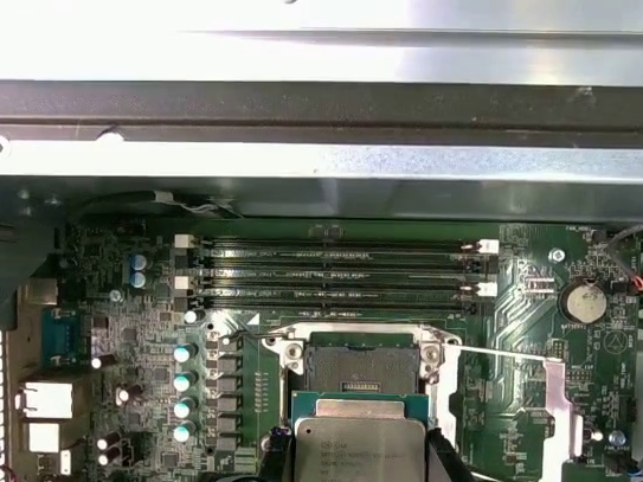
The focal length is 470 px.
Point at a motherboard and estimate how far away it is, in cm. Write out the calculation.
Position in the image: (201, 320)
Edges: (43, 358), (635, 359)
Size in the image = sqrt((635 - 43)**2 + (359 - 358)**2) = 592 px
Real size ~ 30.6 cm
Depth = focal length * real size / size in the image = 470 * 30.6 / 592 = 24.3 cm
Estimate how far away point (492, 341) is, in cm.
24.4
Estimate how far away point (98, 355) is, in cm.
24.9
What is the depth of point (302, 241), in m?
0.242
